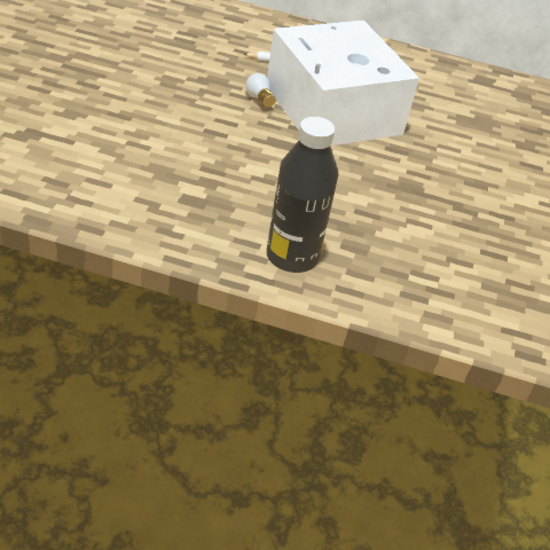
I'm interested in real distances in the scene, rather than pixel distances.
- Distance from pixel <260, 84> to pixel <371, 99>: 14.2 cm
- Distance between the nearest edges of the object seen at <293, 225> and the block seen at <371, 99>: 15.7 cm
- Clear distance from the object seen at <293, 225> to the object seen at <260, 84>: 22.1 cm
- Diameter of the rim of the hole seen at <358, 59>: 2.6 cm
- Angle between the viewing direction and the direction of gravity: 46 degrees
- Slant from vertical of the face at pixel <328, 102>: 0 degrees
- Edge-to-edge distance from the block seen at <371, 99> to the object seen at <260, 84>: 0.6 cm
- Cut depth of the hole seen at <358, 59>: 1.3 cm
